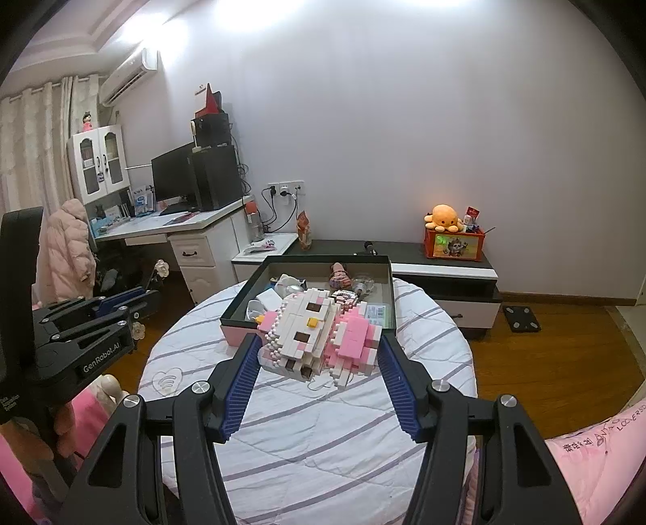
Tell me if the low dark cabinet near x=443, y=267 is beyond 70 centimeters from the camera. Return a boolean.
true

I'm checking: the box near x=233, y=335 further than 83 centimeters from the camera? Return a boolean.
false

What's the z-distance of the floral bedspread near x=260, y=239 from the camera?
The camera can't see the floral bedspread from here.

